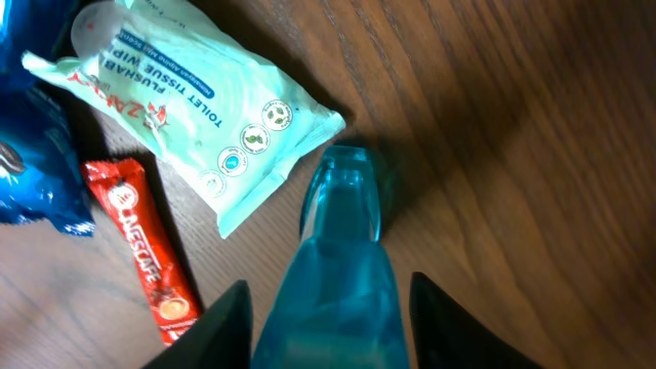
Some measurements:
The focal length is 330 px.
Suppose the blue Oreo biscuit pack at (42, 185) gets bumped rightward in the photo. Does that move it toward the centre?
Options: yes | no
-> yes
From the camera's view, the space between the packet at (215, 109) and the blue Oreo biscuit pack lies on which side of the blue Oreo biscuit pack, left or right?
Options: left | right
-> right
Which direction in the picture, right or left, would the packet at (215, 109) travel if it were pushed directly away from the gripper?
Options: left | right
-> left
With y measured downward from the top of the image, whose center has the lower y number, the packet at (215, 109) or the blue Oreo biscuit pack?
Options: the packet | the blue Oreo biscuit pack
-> the packet
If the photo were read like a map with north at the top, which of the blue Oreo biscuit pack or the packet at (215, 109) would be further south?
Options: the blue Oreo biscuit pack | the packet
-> the blue Oreo biscuit pack
